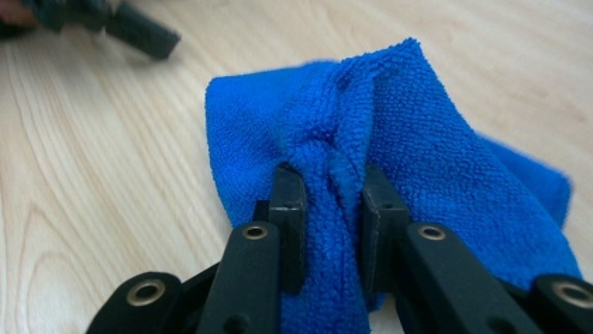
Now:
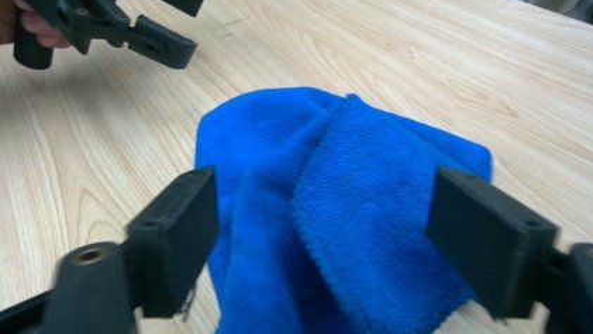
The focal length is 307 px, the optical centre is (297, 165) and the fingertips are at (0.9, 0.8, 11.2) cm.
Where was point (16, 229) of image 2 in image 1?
out of view
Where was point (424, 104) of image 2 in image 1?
[467, 102]
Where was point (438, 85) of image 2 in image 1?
[483, 75]
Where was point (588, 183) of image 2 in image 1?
out of view
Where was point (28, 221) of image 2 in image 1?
out of view
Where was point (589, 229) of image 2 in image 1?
out of view
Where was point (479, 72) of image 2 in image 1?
[535, 60]
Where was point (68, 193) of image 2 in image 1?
[12, 212]
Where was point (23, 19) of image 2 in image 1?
out of view
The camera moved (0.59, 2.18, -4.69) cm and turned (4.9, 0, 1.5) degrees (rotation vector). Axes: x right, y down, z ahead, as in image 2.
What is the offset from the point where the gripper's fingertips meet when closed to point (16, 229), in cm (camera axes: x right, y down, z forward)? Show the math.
Same point in image 1: out of view, so can't triangulate
Depth by eye ≈ 18.3 cm
Right of the camera ≈ -16.9 cm
Down from the camera ≈ 3.8 cm
From the fingertips = (right, down, depth) − fingertips = (-16.9, 3.8, 18.3) − (0.9, 0.8, 11.2) = (-17.8, 3.0, 7.1) cm
Is that point where the fingertips would close? no
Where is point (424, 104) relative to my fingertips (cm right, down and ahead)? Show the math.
Same point in image 1: (467, 102)
Lens distortion: small
With the camera's turn undone = (467, 102) rotated by (-4.9, 0, -1.5) degrees = (463, 125)
Disparity in x = 463 − 424 = 39 px
Pixels from centre = 463 − 297 = 166 px
Depth = (focal length × move right − pixels from centre × move ahead) / disparity = (307 × 0.59 − 166 × (-4.69)) / 39 = (181.13 − (-778.54)) / 39 = 959.67 / 39 = 24.6 cm
Right of the camera = (x − centre x) × depth / focal length = (424 − 297) × 24.6 / 307 = 10.2 cm
Down from the camera = (y − centre y) × depth / focal length = (104 − 165) × 24.6 / 307 = -4.9 cm
From the fingertips = (right, down, depth) − fingertips = (10.2, -4.9, 24.6) − (0.9, 0.8, 11.2) = (9.3, -5.7, 13.4) cm
Is that point where the fingertips would close? no
